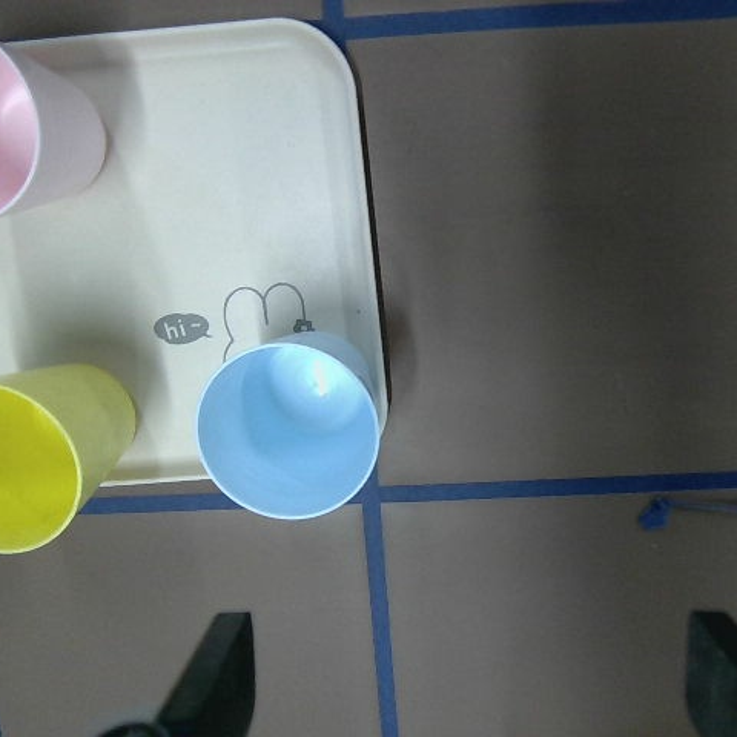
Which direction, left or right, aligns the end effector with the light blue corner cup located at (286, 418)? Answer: Left.
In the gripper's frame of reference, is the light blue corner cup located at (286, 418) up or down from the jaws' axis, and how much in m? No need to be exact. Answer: Up: 0.01 m.
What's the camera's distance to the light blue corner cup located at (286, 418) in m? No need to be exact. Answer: 0.37 m.
